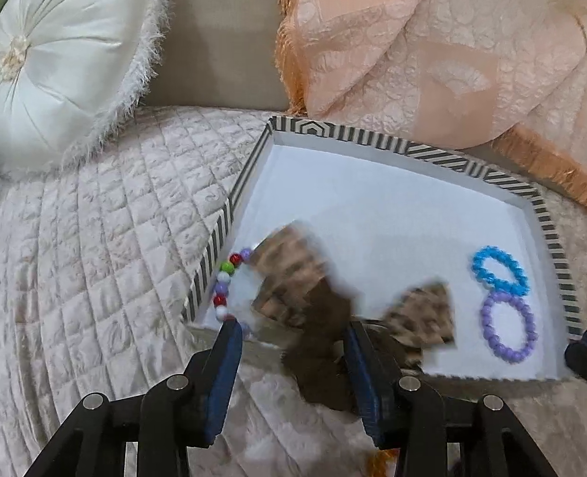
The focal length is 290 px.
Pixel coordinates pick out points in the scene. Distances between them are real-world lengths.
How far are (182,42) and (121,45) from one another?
0.128 m

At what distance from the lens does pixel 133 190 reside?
27.6 centimetres

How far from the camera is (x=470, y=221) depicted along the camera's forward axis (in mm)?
265

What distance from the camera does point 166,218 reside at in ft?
0.839

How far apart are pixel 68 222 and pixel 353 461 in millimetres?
343

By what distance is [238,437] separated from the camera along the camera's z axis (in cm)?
15.0

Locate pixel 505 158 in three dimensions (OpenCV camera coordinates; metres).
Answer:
(0.296, -0.118, 0.320)

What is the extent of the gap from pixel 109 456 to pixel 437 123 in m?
0.399

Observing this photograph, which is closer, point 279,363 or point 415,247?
point 279,363

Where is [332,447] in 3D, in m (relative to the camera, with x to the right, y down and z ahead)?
(0.025, 0.131, 0.148)

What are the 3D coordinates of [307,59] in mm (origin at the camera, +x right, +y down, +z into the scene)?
(17, -212, 297)

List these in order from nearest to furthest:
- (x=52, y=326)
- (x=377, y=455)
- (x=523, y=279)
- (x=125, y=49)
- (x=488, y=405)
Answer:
(x=488, y=405) → (x=377, y=455) → (x=52, y=326) → (x=523, y=279) → (x=125, y=49)

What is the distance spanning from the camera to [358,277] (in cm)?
22.1

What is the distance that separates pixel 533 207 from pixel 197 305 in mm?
374

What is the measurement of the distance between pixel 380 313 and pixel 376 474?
4.63 inches

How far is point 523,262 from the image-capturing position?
240 mm

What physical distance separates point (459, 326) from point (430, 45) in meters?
0.306

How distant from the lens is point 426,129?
1.046 feet

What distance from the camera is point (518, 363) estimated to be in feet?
0.583

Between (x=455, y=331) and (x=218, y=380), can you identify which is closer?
(x=218, y=380)

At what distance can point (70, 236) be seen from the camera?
237 mm

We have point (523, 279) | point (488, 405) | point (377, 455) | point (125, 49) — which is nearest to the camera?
point (488, 405)
